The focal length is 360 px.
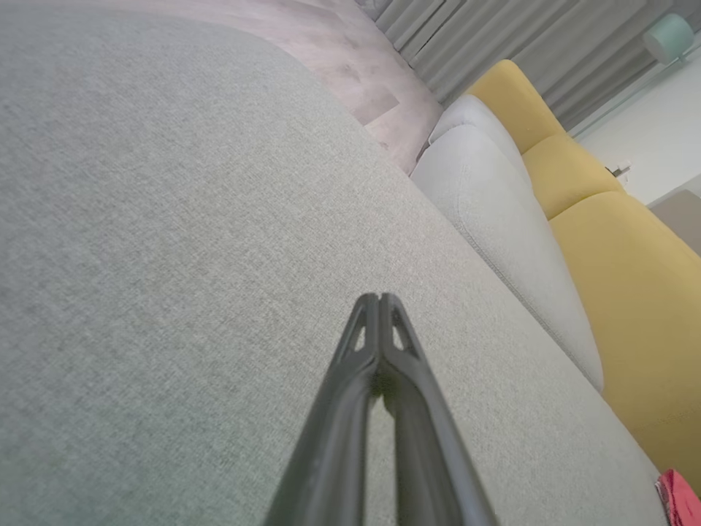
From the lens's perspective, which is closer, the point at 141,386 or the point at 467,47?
the point at 141,386

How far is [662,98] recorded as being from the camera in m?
2.264

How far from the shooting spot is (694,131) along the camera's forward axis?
1.719 metres

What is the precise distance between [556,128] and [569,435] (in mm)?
2747

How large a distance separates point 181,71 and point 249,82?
63 mm

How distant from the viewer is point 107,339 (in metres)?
0.131

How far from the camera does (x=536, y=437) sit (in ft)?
0.872

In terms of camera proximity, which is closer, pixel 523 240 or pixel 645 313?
pixel 523 240

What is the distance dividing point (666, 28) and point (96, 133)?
3476mm

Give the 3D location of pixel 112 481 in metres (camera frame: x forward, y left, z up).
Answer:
(0.112, 0.076, -0.069)

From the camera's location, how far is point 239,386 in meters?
0.150

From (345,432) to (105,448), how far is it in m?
0.100

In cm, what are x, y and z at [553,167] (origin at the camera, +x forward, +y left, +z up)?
(194.8, -115.0, 54.5)

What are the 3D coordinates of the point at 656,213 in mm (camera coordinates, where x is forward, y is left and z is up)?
(1519, -1412, 232)

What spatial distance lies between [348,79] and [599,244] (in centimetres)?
134.5

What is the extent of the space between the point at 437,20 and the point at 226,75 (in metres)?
3.567

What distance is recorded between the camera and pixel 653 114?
220.3 centimetres

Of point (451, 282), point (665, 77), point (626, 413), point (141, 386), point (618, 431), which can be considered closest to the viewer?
point (141, 386)

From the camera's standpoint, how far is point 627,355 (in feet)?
2.544

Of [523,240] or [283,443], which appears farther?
[523,240]

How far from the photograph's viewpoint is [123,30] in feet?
0.792

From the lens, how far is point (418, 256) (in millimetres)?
304

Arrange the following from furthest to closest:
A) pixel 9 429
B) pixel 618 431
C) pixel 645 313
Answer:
pixel 645 313 → pixel 618 431 → pixel 9 429
